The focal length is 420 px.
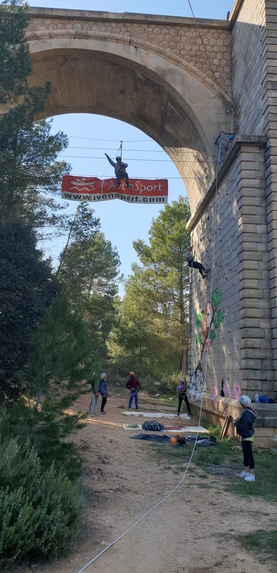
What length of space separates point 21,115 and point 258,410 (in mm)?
9429

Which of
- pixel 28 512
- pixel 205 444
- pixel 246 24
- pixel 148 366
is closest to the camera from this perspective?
pixel 28 512

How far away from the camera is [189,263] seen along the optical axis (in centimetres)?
1541

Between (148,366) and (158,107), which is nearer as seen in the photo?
(158,107)

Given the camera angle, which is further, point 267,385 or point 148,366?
point 148,366

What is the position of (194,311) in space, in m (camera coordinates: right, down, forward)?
(2.34, 1.07, 17.75)

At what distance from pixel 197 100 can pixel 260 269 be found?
728 centimetres

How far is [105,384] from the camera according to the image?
617 inches

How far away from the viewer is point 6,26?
33.8 feet

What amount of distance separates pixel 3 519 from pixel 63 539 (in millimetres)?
768

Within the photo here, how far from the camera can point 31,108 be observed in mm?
11172

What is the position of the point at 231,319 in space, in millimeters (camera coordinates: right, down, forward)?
(2652, 939, 12078)

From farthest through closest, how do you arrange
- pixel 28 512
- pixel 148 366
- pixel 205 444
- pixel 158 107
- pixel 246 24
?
pixel 148 366
pixel 158 107
pixel 246 24
pixel 205 444
pixel 28 512

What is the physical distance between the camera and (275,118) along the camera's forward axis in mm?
11359

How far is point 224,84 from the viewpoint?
1518 cm

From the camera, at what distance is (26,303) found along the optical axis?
7.25 meters

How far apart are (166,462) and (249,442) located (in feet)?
6.46

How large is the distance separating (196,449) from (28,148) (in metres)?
9.42

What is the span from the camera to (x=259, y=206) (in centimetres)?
1144

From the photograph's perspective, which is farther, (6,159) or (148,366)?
(148,366)

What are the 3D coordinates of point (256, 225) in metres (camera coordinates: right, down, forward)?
(3.19, -1.63, 11.36)

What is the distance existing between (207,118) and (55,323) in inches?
431

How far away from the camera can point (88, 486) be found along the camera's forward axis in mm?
6691
